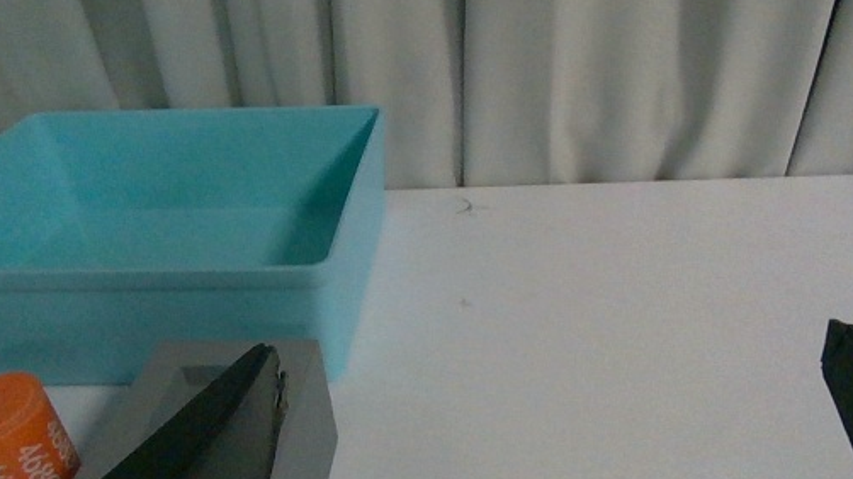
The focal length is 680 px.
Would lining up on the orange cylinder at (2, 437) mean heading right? no
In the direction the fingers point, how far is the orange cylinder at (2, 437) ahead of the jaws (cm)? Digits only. 14.2
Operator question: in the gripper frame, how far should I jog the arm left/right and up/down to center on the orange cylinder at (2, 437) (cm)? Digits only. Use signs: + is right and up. -23.1, -18.9
